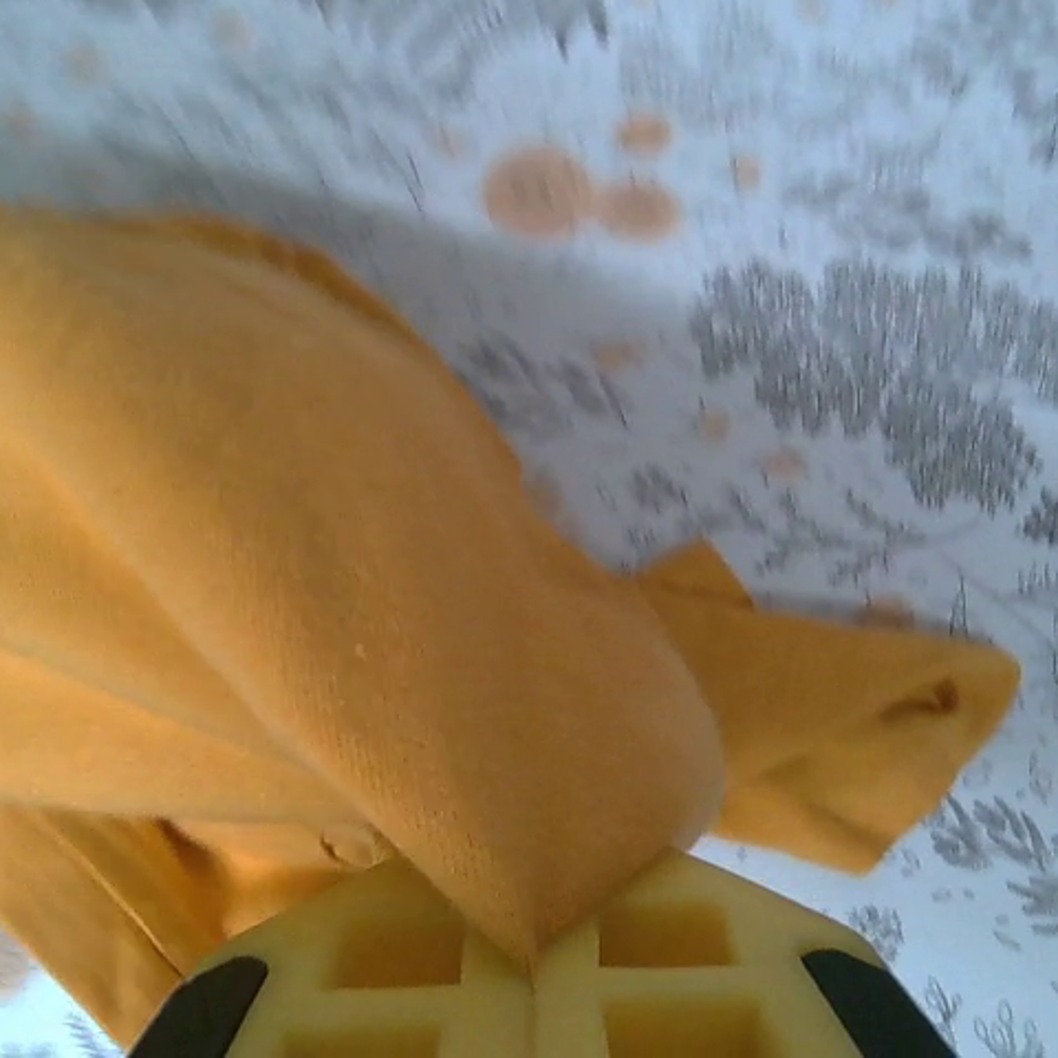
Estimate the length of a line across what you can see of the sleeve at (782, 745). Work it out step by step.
Actual span ~ 7.7 cm
Edge pixels: (749, 842), (827, 620)
Span in the image = sqrt((827 - 749)**2 + (842 - 620)**2) = 235 px
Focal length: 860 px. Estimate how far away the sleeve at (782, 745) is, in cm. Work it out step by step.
Depth = focal length * actual span / span in the image = 860 * 7.7 / 235 = 28.2 cm
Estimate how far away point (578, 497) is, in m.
0.31
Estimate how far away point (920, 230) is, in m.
0.35
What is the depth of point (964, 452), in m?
0.32
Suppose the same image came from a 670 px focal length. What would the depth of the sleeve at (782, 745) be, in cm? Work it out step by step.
Depth = focal length * actual span / span in the image = 670 * 7.7 / 235 = 22.0 cm
